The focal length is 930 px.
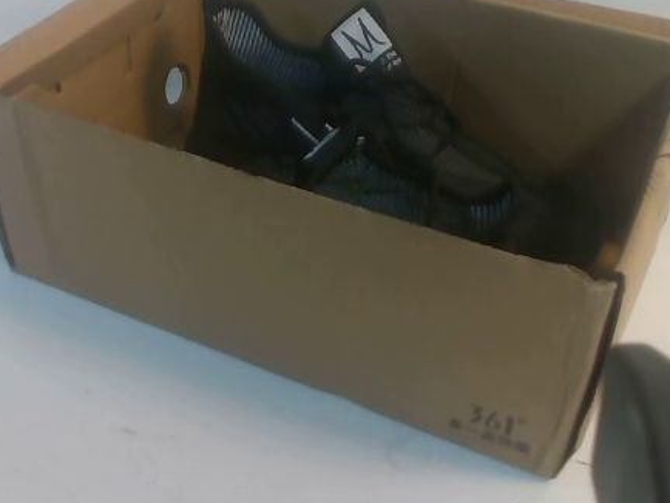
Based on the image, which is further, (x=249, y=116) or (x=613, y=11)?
(x=613, y=11)

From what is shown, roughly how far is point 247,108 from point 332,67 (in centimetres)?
5.8

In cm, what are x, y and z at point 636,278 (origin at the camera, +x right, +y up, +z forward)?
(12.9, -1.2, 40.5)

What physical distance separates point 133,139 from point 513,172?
0.721 ft

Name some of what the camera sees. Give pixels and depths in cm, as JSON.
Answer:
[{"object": "shoe box", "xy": [292, 286], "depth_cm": 42.5}]

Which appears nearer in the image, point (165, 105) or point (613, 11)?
point (165, 105)

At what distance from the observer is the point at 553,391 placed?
393mm

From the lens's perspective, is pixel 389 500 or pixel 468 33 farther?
pixel 468 33

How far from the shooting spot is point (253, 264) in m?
0.43

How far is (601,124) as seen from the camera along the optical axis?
54.2cm

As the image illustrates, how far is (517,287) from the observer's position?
14.46 inches

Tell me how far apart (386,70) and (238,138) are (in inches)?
3.95

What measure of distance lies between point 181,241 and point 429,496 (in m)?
0.16

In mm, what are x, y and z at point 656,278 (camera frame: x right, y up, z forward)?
(185, -15, 542)

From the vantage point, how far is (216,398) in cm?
45.7

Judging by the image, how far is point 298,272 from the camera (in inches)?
16.41

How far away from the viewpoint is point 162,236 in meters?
0.44

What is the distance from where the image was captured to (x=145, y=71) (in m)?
0.57
